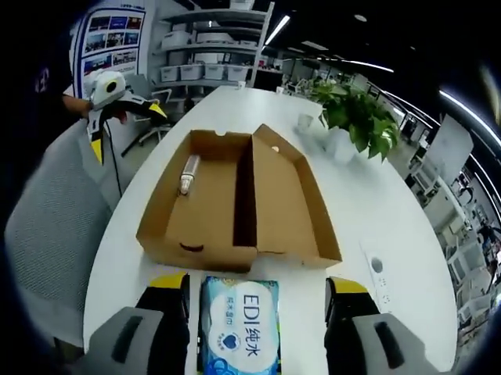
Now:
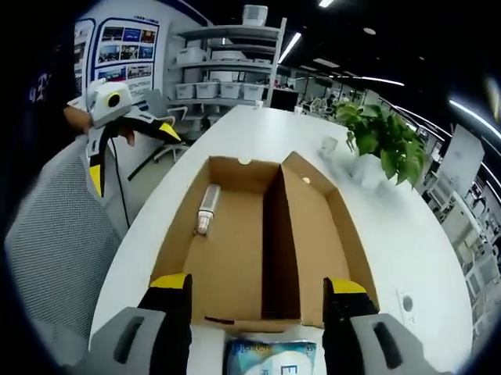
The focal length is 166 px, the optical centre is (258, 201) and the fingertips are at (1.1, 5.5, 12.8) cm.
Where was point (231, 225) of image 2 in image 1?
[209, 187]
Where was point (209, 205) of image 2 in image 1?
[190, 170]
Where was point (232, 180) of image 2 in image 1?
[210, 149]
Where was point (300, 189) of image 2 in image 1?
[269, 156]
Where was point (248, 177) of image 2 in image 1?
[224, 147]
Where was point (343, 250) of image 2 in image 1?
[307, 207]
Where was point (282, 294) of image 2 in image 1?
[247, 234]
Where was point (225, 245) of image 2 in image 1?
[202, 202]
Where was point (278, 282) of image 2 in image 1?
[245, 227]
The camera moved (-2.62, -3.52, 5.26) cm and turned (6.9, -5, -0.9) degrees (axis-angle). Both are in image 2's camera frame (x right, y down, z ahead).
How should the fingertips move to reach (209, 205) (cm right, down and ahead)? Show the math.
Same point in image 1: (190, 170)
Lens distortion: too large to triangulate
Depth by eye ~ 29.7 cm
Right of the camera ~ -9.1 cm
Down from the camera ~ 0.9 cm
Offset = (right, down, depth) - fingertips = (-9.1, 0.9, 29.7) - (1.1, 5.5, 12.8) = (-10.2, -4.6, 16.9) cm
Would the fingertips close on that exact spot? no
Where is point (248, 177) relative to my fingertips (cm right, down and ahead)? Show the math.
Same point in image 1: (224, 147)
Lens distortion: small
Corrected for the turn = (224, 147) rotated by (-6.9, 5, 0.9) degrees = (240, 169)
Disparity in x = 240 - 248 = -8 px, too small to triangulate
Depth by eye ~ 35.8 cm
Right of the camera = (x - centre x) * depth / focal length = (248 - 258) * 35.8 / 166 = -2.2 cm
Down from the camera = (y - centre y) * depth / focal length = (177 - 201) * 35.8 / 166 = -5.2 cm
Offset = (right, down, depth) - fingertips = (-2.2, -5.2, 35.8) - (1.1, 5.5, 12.8) = (-3.3, -10.7, 23.0) cm
Would the fingertips close on that exact spot? no
